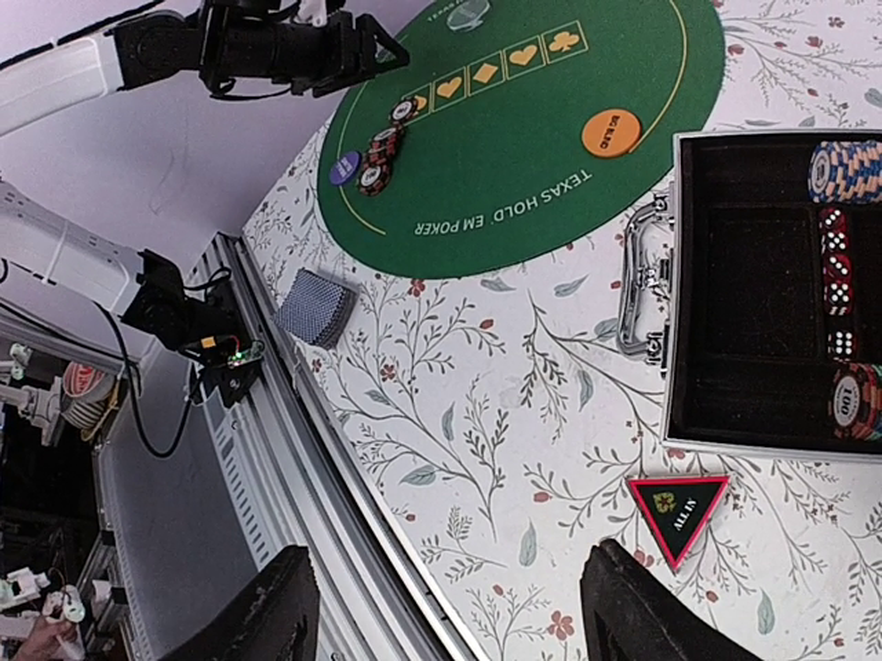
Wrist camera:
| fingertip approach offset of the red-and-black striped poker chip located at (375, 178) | 0.426 meters |
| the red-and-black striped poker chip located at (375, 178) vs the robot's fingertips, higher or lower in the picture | higher |
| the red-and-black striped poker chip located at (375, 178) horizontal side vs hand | left |
